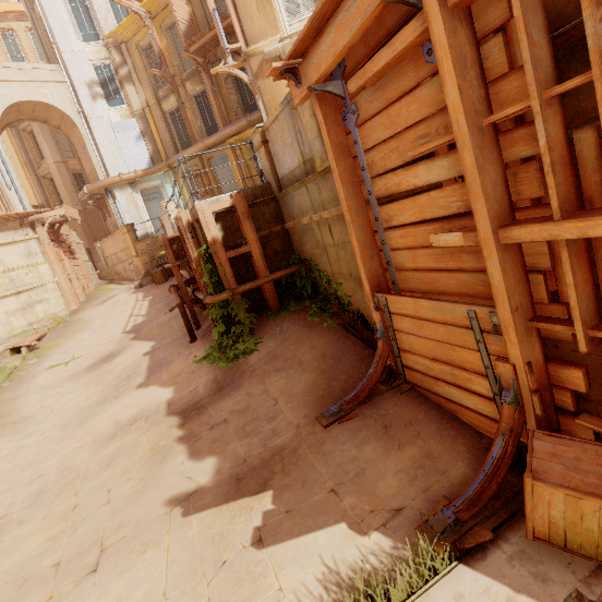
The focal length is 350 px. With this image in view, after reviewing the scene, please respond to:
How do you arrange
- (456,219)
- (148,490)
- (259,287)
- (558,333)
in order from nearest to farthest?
1. (558,333)
2. (456,219)
3. (148,490)
4. (259,287)

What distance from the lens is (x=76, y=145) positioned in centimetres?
2153

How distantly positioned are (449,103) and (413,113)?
2.61 feet

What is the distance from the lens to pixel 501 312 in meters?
3.18

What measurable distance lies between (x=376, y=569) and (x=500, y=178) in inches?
137

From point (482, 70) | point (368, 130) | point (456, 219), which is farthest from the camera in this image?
point (368, 130)

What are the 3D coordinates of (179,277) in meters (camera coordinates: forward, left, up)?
(8.64, 3.07, 0.61)

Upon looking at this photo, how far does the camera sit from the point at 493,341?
3.43 m

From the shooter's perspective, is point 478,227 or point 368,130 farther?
point 368,130

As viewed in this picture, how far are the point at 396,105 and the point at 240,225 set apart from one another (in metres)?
4.33

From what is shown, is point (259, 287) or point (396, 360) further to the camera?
point (259, 287)

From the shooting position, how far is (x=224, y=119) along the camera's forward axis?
18.8 m

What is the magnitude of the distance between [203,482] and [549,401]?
3.95 meters

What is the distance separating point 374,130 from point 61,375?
34.1ft

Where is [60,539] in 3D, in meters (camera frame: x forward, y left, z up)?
(4.38, 2.99, -2.95)

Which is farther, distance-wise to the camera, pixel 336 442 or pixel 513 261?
pixel 336 442

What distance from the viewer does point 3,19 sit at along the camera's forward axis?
2836 cm

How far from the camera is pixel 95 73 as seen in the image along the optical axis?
2015 cm

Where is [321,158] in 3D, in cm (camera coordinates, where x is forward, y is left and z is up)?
(556, -32, 232)

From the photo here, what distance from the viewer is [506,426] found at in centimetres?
343

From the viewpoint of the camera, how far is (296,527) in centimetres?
355

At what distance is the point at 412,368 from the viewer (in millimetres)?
4811

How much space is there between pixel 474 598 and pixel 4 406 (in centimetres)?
1054
